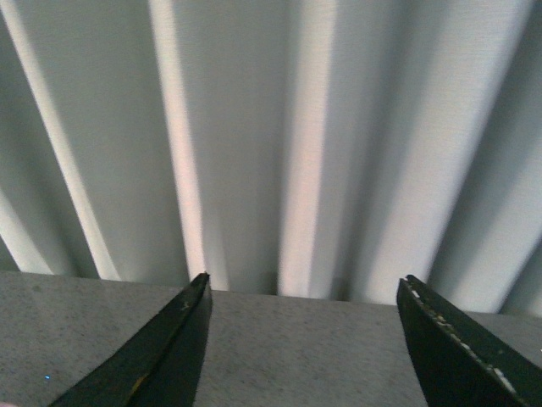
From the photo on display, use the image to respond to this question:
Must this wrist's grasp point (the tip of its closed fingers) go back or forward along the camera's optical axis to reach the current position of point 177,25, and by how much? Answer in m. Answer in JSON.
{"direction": "forward", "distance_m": 0.171}

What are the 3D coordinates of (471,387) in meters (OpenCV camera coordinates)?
(0.040, 0.036, 0.067)

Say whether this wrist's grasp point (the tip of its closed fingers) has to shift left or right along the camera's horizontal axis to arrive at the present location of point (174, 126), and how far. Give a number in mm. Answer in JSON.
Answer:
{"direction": "left", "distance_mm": 96}

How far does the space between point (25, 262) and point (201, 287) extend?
0.474m

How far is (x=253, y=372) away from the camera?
36.7cm

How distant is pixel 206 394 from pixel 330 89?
32.4cm

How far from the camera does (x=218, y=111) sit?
0.341 meters

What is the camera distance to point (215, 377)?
14.18 inches

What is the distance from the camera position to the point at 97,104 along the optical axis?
0.337 metres

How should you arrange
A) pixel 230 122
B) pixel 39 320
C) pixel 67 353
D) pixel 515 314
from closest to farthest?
pixel 230 122
pixel 67 353
pixel 39 320
pixel 515 314

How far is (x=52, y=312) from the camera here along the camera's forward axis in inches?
16.95

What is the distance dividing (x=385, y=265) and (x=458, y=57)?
23.4 centimetres

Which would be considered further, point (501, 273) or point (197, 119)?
point (501, 273)

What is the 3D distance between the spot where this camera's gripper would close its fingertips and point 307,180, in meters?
0.250

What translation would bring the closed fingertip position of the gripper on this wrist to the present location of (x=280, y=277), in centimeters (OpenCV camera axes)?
(0.4, 6.9, 34.1)

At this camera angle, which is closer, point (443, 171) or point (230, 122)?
point (443, 171)

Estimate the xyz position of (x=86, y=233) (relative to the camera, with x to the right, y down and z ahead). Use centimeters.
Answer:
(-21.9, 3.1, 39.8)

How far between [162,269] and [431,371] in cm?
45.3

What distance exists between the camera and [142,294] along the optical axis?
462 millimetres

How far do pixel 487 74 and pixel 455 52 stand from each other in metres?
0.030

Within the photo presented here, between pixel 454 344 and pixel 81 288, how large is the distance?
1.658 feet

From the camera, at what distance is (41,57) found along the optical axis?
0.288m

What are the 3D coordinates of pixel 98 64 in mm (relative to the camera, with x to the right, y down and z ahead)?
(-166, -137, 321)

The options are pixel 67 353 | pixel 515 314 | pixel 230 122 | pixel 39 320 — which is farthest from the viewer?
pixel 515 314

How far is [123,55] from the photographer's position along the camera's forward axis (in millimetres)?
330

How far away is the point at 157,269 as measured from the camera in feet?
1.588
